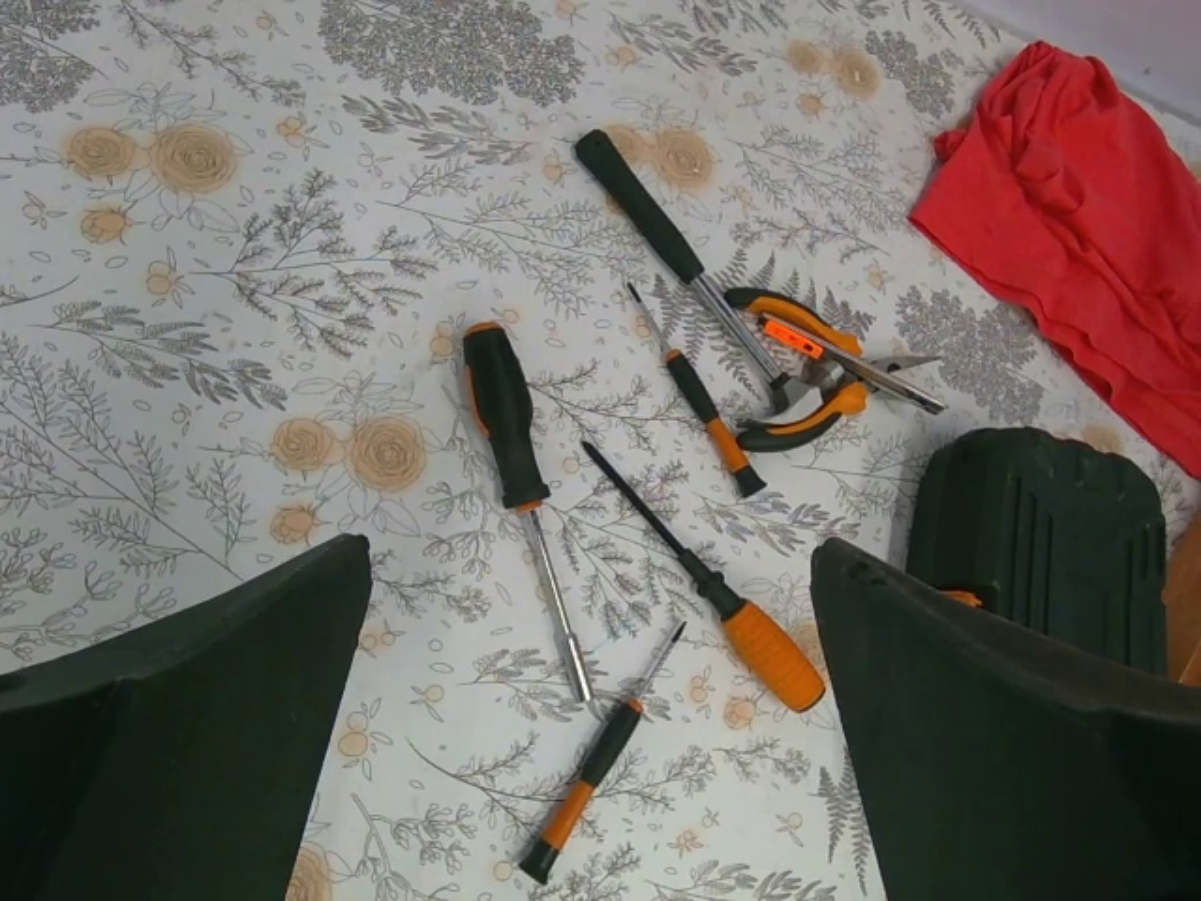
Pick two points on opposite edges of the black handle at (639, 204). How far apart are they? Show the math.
Physical span ≈ 10.4 cm
Edges: (584, 138), (698, 275)
Span in pixels = √((698 − 584)² + (275 − 138)²) = 178 px
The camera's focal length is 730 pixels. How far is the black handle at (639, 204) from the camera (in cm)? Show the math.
Distance from the camera = focal length × physical span ÷ span in pixels = 730 × 10.4 ÷ 178 = 42.7 cm
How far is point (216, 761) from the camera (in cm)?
9.1
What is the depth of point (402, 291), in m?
0.385
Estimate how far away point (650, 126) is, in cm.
45.7
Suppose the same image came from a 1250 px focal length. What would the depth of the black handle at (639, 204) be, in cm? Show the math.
Distance from the camera = focal length × physical span ÷ span in pixels = 1250 × 10.4 ÷ 178 = 73.0 cm
